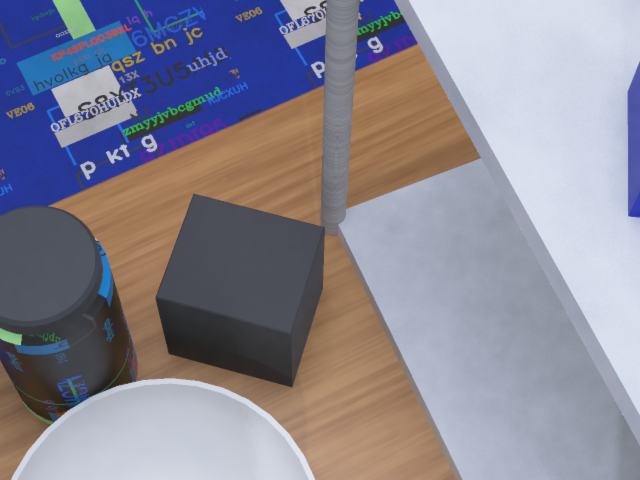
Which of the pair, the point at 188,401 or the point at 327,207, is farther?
the point at 327,207

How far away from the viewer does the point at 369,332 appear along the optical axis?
31.56 inches

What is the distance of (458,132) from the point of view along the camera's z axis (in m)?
0.86

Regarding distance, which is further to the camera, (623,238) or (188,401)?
(188,401)

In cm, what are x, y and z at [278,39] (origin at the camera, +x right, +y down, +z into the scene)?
(-5.0, -24.0, 162.7)

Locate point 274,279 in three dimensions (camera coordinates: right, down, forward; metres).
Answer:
(-0.024, 0.021, 0.725)

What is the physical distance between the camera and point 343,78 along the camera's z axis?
67.2 cm

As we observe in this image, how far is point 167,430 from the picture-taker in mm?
753

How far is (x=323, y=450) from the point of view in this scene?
0.77 metres

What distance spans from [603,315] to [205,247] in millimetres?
303

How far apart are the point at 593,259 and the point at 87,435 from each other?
1.158ft

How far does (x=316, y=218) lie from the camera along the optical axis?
834mm

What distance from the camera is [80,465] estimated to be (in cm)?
74.3

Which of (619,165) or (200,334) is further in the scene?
(200,334)

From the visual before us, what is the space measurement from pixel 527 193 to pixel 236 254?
264 millimetres

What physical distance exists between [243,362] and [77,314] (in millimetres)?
144

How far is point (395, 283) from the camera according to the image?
80.0 centimetres

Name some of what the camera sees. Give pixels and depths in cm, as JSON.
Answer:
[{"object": "jar", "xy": [59, 312], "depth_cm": 64.1}]
